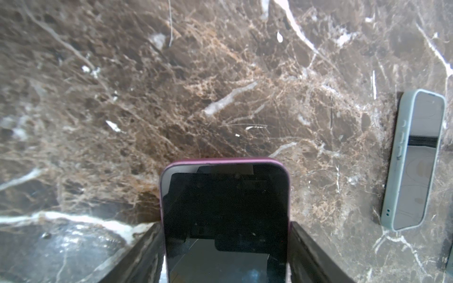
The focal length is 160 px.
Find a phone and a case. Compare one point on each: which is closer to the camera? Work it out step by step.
Phone: pixel (225, 198), depth ≈ 9.1 cm
Case: pixel (408, 99), depth ≈ 16.8 cm
Compare the depths: 9.1 < 16.8
Closer: phone
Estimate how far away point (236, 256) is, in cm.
9.2
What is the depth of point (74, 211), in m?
0.082
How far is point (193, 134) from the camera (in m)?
0.100
